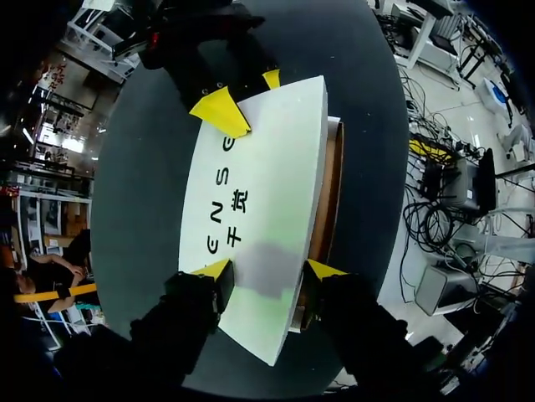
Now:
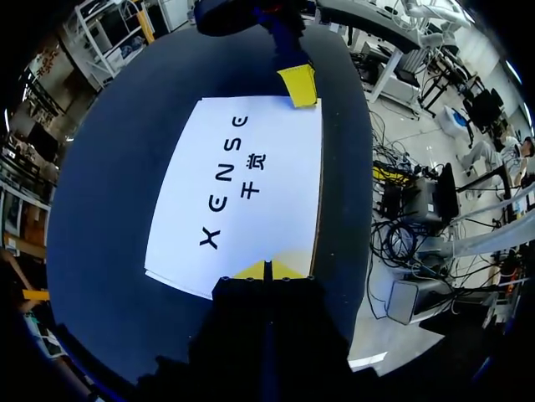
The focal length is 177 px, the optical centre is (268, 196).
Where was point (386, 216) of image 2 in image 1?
[426, 196]
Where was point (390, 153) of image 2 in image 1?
[432, 126]
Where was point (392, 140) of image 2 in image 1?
[433, 111]
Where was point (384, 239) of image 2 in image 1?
[422, 220]
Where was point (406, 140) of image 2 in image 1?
[447, 112]
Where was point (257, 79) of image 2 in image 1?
hidden
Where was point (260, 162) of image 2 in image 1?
moved
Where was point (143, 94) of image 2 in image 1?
[155, 101]
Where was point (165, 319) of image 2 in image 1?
hidden
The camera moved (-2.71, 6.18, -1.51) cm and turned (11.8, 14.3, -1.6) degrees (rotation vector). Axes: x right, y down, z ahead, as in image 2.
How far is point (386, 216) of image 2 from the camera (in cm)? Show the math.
Match in image 1: (426, 196)
Lens distortion: too large to triangulate
Depth by eye: about 82.0 cm
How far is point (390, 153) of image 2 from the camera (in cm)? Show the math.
Match in image 1: (432, 126)
Lens distortion: too large to triangulate
Depth by eye: about 105.3 cm
